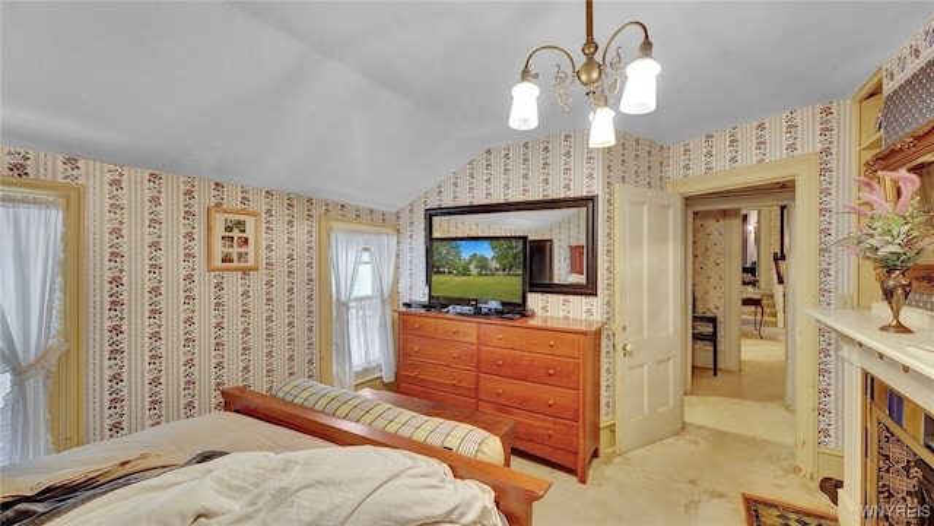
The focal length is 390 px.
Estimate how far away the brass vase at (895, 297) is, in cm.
147.3
